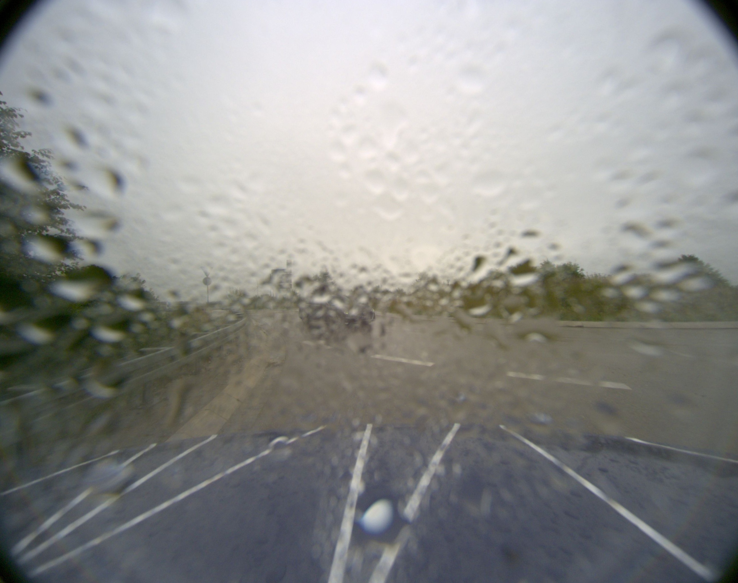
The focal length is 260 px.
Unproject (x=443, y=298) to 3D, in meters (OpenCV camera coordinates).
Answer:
(4.72, 0.28, 16.86)

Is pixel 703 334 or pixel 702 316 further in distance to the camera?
pixel 702 316

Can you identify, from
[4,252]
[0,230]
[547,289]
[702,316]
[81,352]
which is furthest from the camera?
[547,289]

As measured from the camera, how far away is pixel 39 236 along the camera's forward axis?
522 cm

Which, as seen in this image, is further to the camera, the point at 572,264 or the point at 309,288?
the point at 309,288

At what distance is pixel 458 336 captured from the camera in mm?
8759

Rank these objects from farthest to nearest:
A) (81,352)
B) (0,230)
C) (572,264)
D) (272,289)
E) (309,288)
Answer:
(309,288) > (272,289) > (572,264) > (81,352) > (0,230)

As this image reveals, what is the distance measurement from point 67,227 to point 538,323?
1467cm

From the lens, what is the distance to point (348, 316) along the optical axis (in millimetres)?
10626

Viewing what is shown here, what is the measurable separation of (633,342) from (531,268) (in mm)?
13567

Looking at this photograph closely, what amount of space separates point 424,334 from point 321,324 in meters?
4.76

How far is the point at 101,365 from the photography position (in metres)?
6.78

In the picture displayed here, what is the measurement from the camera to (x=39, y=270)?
513cm

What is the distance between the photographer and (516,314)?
12186 millimetres

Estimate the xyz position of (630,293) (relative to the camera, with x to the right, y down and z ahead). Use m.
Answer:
(13.00, -0.04, 12.96)

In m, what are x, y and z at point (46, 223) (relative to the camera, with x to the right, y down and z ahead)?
(-7.51, -1.66, 6.01)

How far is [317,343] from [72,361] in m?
6.34

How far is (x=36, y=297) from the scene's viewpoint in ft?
18.1

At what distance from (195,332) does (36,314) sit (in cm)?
603

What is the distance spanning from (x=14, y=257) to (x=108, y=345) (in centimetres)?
337

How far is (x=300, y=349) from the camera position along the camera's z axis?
750cm

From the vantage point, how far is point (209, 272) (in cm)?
1901

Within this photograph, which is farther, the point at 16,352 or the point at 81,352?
the point at 81,352
